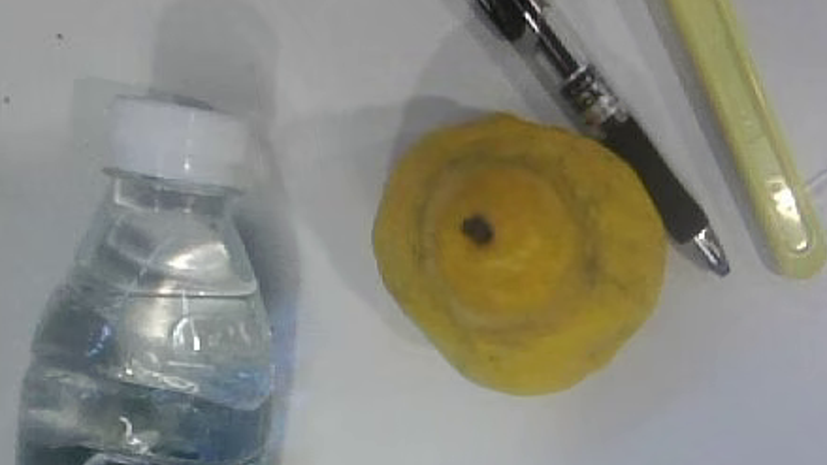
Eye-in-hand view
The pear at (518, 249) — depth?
18.3 centimeters
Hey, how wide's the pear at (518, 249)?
6.5 centimeters
